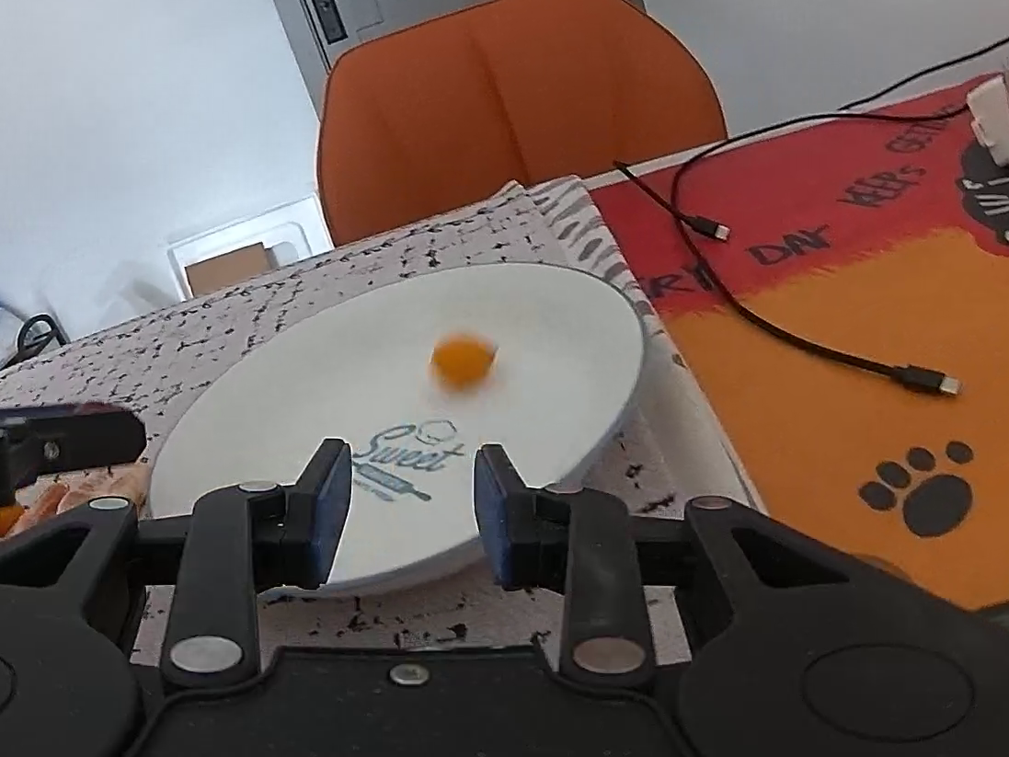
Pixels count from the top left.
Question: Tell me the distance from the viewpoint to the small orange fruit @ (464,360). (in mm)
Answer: Its depth is about 305 millimetres.

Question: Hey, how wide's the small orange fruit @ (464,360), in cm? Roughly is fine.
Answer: It measures about 3 centimetres.

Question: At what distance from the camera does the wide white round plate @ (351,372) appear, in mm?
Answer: About 338 millimetres from the camera.

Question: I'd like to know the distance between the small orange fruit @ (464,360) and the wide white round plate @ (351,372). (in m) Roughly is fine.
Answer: Around 0.06 metres.

